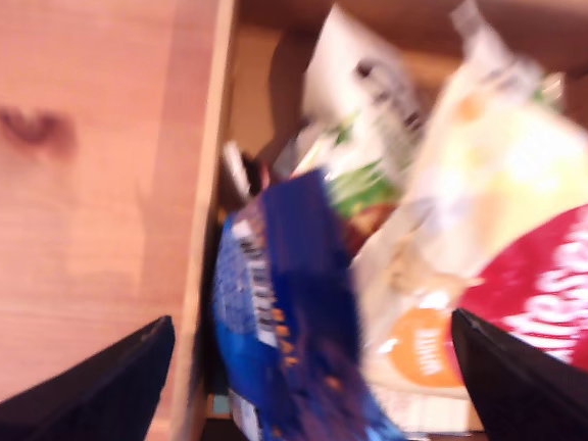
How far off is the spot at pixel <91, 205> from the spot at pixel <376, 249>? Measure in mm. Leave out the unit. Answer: 134
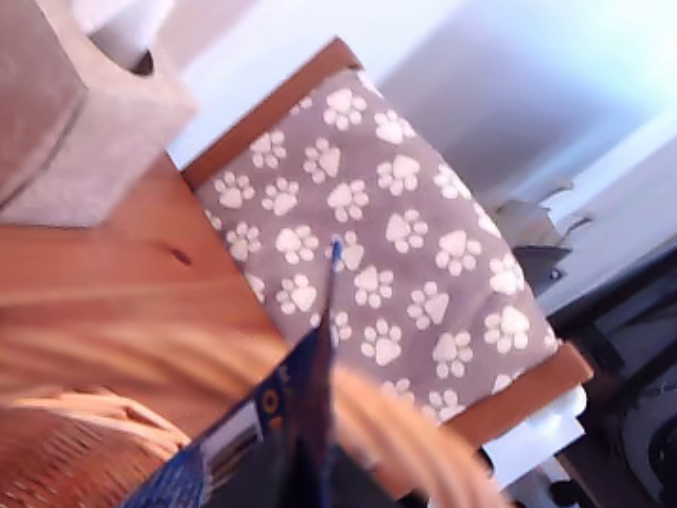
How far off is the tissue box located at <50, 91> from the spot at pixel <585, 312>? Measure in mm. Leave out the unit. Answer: 803
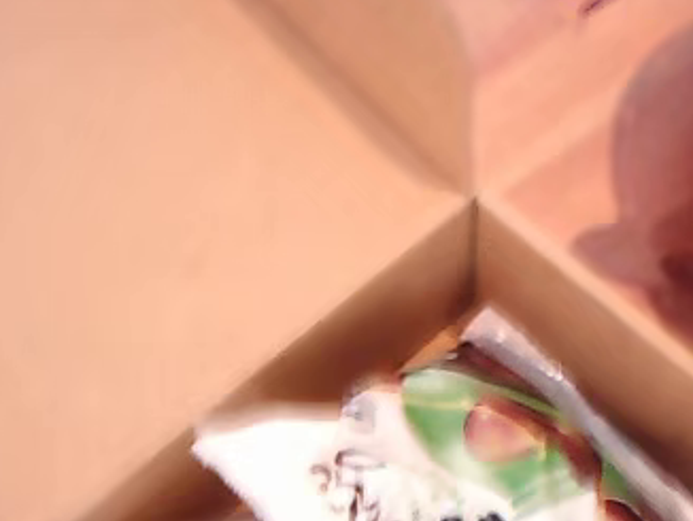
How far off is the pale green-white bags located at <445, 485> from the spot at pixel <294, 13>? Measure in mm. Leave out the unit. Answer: 148
